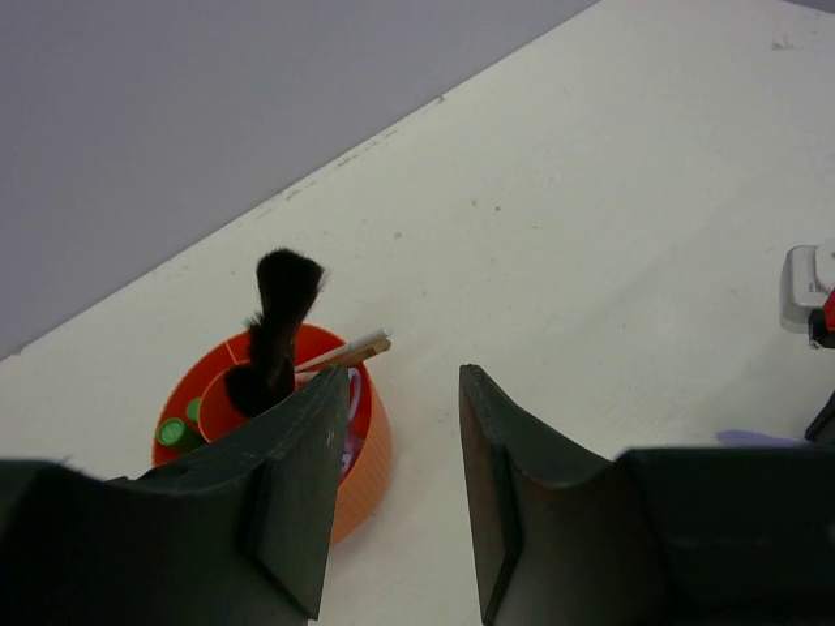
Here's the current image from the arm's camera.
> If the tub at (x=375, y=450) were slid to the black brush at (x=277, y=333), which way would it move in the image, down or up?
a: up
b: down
a
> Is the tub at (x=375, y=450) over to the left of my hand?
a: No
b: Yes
b
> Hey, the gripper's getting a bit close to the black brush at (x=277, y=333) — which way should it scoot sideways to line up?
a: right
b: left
b
